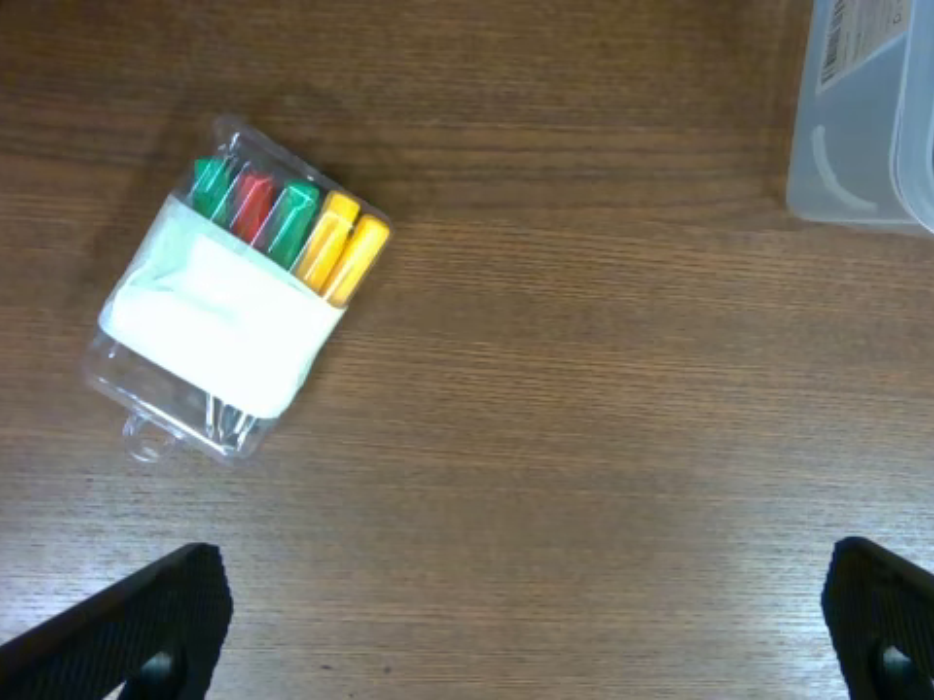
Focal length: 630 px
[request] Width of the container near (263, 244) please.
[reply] 2.7 in.
